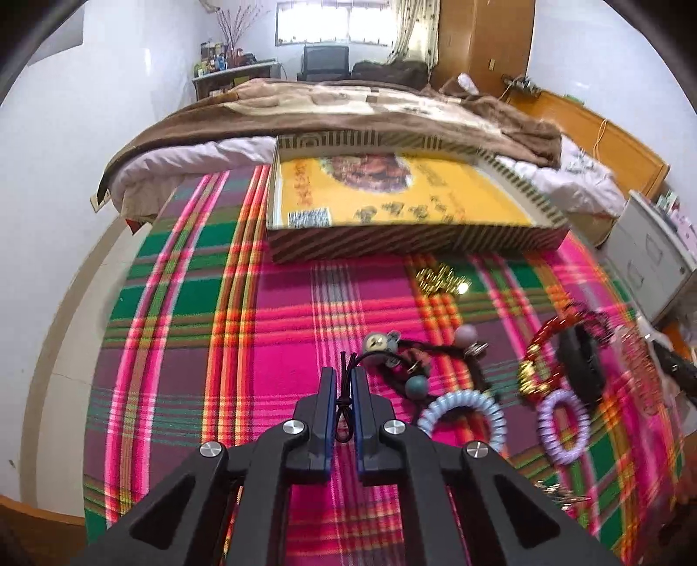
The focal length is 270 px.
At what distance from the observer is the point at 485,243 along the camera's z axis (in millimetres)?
219

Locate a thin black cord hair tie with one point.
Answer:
(344, 392)

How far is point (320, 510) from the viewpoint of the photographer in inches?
4.04

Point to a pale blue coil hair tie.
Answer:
(462, 414)

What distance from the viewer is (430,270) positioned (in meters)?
0.207

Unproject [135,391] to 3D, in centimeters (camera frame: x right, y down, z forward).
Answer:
(-13.9, 5.7, 12.9)

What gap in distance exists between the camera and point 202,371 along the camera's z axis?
0.476 ft

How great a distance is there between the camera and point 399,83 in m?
1.669

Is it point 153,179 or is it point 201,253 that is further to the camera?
point 153,179

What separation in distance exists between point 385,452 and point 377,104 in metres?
1.258

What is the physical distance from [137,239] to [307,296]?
1361 millimetres

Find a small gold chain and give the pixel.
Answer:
(440, 279)

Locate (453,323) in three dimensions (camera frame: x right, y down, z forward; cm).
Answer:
(7.5, 1.3, 17.6)

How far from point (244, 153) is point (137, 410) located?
0.566 m

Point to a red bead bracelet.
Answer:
(540, 362)

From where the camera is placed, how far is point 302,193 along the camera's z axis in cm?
26.8

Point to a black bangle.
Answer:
[580,362]

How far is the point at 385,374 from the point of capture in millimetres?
150

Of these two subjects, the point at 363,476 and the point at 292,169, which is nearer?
the point at 363,476

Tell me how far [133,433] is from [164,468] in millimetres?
32

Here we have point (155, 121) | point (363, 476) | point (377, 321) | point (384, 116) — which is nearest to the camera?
point (363, 476)

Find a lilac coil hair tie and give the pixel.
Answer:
[562,431]

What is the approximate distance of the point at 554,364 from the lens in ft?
0.510
